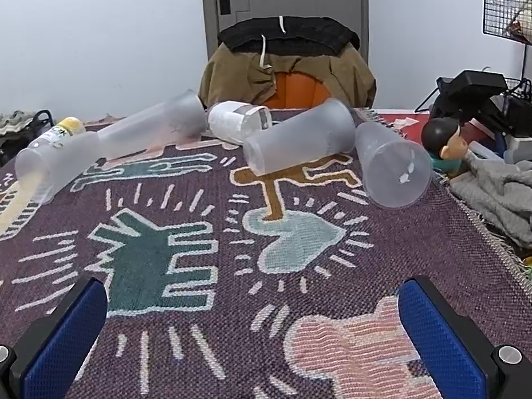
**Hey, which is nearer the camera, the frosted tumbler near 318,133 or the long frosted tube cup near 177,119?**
the frosted tumbler

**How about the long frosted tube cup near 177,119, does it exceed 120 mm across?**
no

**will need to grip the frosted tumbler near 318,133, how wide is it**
67 mm

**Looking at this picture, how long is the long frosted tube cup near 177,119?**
191 mm

